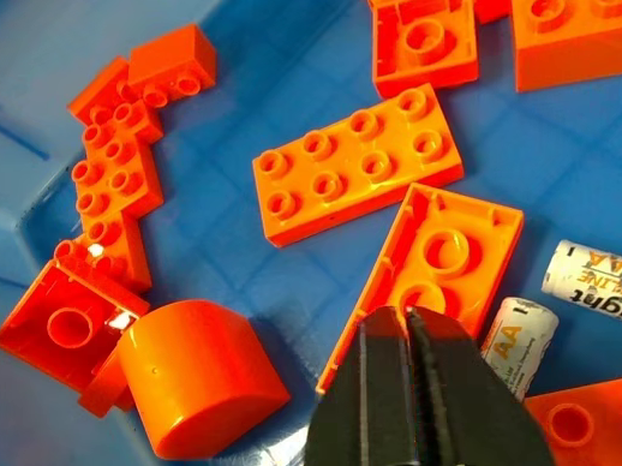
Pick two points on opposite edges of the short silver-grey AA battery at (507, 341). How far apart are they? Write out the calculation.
Physical span ≈ 1.3 cm
Edges: (489, 333), (542, 358)
Apparent span = √((542 - 489)² + (358 - 333)²) = 59 px
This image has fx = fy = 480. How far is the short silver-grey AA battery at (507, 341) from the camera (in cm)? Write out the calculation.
Distance from the camera = focal length · physical span / apparent span = 480 · 1.3 / 59 = 10.6 cm
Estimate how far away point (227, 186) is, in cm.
16.9
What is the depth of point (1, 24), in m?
0.165
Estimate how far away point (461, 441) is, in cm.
6.0
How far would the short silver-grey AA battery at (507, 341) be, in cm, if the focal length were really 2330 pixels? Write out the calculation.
Distance from the camera = focal length · physical span / apparent span = 2330 · 1.3 / 59 = 51.3 cm
